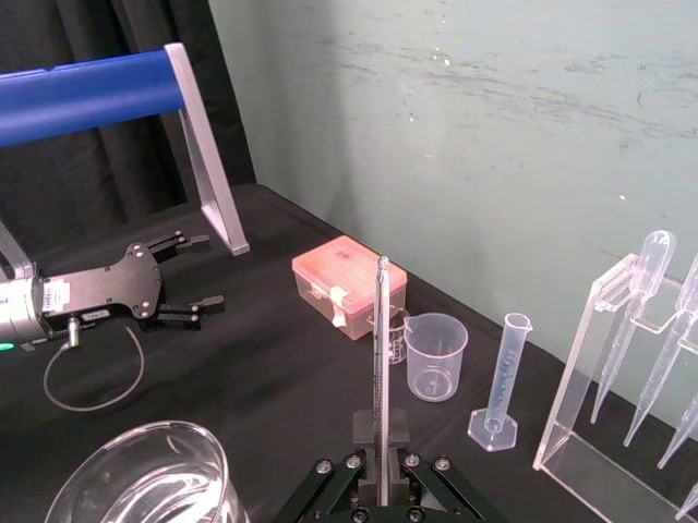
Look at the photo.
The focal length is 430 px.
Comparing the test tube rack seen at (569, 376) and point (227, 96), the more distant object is point (227, 96).
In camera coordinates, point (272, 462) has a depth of 36.7 centimeters.
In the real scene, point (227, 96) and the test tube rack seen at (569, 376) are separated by 86.6 centimeters, point to point.
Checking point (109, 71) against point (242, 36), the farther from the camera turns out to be point (242, 36).
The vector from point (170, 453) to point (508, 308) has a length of 70.0 centimeters.
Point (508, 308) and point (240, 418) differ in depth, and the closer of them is point (240, 418).
